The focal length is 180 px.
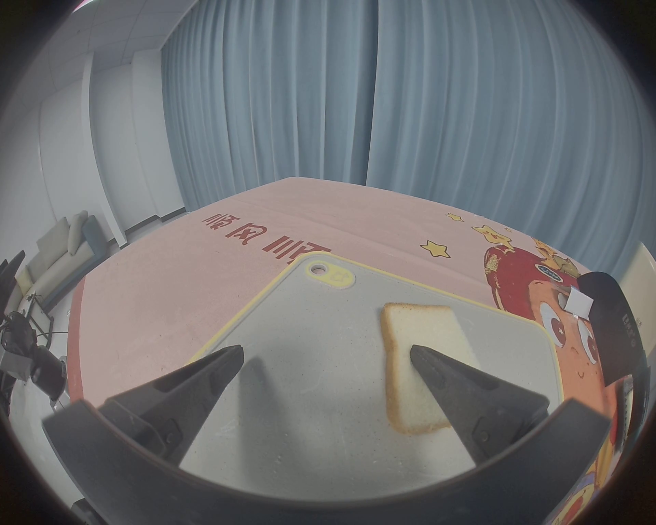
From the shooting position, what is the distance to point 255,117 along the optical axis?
37.51 inches

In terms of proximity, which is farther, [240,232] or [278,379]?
[240,232]

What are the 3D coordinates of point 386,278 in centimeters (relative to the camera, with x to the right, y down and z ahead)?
(5.0, 1.3, 14.9)

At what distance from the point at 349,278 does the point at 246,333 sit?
88 mm

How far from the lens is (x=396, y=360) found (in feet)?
0.296

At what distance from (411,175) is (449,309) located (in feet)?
2.627

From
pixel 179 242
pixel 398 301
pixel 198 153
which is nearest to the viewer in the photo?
pixel 398 301

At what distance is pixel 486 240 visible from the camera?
8.57 inches

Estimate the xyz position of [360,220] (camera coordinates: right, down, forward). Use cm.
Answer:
(4.5, -6.0, 24.6)

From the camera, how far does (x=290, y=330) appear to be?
0.358ft

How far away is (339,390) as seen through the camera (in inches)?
3.16

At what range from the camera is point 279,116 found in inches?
35.03

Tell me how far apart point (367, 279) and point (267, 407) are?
0.377 ft

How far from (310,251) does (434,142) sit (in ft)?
2.672

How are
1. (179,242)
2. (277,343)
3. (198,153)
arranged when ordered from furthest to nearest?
(198,153)
(179,242)
(277,343)

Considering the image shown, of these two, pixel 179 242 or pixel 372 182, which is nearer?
pixel 179 242

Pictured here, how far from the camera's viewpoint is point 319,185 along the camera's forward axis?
41.0 centimetres

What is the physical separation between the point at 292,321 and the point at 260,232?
146 millimetres

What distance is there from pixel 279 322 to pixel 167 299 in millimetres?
113

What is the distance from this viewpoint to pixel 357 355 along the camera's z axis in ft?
0.314

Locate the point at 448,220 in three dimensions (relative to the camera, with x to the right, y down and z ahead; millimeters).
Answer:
(208, -74, 267)

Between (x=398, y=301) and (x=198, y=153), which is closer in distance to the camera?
(x=398, y=301)

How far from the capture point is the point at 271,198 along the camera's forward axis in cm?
33.2
